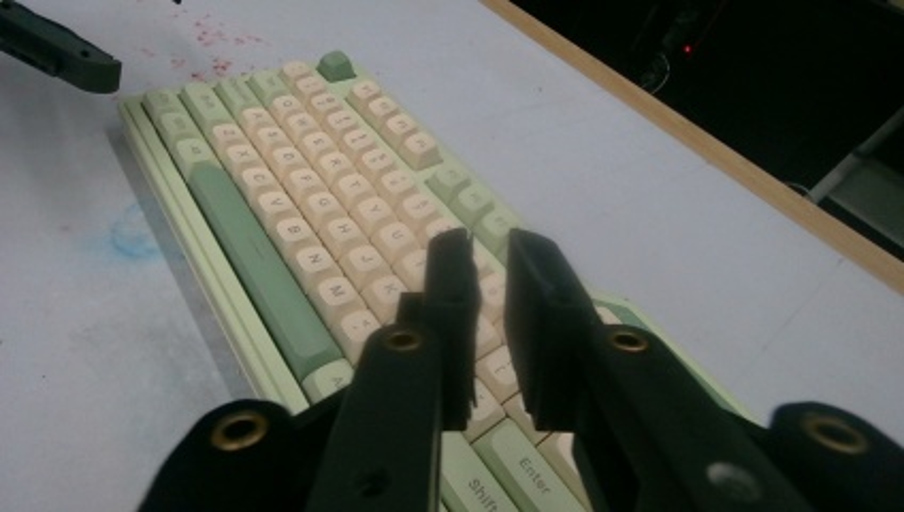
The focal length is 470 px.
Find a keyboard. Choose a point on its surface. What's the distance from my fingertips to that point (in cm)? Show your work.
Where the fingertips would meet: at (487, 282), depth ~ 11.2 cm
Keyboard: at (310, 184), depth ~ 22.1 cm
Forward = object depth - fingertip depth = 22.1 - 11.2 = 10.9 cm
Right of the fingertips ~ -7.6 cm
Down from the fingertips ~ -4.0 cm
Straight-line distance = sqrt(forward**2 + right**2 + down**2) = sqrt(10.9**2 + (-7.6)**2 + (-4.0)**2) = 13.9 cm
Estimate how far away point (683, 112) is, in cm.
177.2
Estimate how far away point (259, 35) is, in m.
0.366
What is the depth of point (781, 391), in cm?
24.1
